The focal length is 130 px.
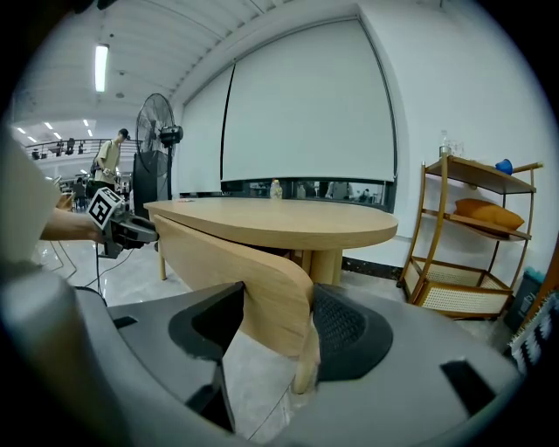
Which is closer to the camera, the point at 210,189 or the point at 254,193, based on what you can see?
the point at 254,193

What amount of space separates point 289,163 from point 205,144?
145.4 centimetres

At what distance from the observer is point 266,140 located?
1.139m

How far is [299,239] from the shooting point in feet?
0.332

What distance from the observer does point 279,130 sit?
3.474 feet

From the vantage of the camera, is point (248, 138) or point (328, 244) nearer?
point (328, 244)

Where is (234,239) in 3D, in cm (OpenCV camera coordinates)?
(-4.1, 1.6, 11.3)

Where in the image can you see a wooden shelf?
[472,235]

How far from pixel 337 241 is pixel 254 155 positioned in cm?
135.9

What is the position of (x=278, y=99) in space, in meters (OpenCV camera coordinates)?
(-0.021, -1.176, 0.993)

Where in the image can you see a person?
(108,161)

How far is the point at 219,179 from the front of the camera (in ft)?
5.098

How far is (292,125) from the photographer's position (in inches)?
39.01

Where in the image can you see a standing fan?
(161,140)

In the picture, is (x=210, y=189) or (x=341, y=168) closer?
(x=341, y=168)

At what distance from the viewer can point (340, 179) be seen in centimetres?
93.7

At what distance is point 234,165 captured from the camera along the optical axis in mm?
1392

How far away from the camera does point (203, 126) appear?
1.624 m

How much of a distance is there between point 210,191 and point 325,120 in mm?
1643

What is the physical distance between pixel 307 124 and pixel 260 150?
50.6cm
